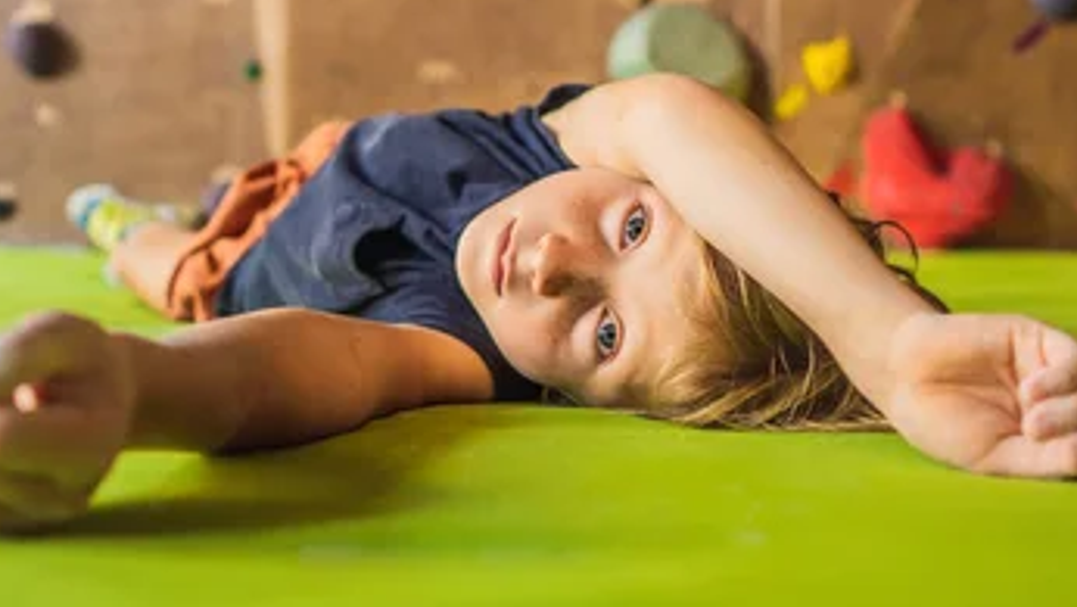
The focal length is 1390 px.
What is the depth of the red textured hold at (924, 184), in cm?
232.8
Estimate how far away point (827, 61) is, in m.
2.395
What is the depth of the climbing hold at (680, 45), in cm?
247.9
